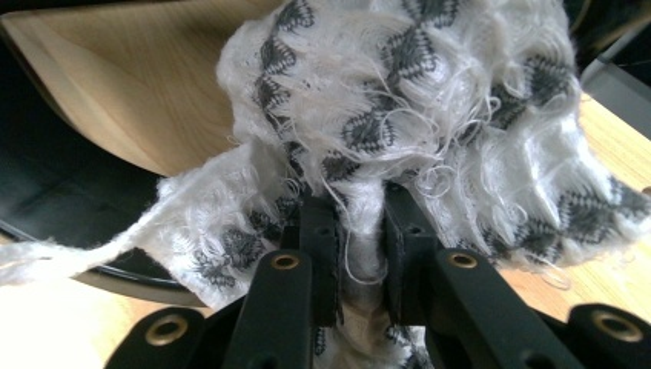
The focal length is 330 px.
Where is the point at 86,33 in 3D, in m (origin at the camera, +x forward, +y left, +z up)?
(0.169, 0.122, 0.077)

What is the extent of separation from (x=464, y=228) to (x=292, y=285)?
56 mm

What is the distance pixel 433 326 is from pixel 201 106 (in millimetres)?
139

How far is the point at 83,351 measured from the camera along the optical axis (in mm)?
93

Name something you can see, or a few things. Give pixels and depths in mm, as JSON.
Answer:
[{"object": "frayed white-and-grey cloth", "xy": [430, 116], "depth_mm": 84}, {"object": "wooden table", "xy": [114, 85], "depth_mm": 153}]

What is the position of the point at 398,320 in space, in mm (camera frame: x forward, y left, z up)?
(78, -17, -32)

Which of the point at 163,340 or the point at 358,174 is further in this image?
the point at 358,174

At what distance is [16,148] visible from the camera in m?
0.12

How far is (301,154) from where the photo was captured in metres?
0.09

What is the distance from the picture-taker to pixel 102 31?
0.567ft

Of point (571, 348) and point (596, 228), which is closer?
point (571, 348)

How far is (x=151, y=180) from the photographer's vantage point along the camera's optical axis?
0.359 feet

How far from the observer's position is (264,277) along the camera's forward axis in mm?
64

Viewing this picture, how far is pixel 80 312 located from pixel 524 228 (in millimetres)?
128

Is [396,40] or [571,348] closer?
[571,348]

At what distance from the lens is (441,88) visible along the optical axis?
0.08 meters

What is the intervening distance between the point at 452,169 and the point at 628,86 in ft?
5.12

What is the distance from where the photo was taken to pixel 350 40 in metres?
0.08
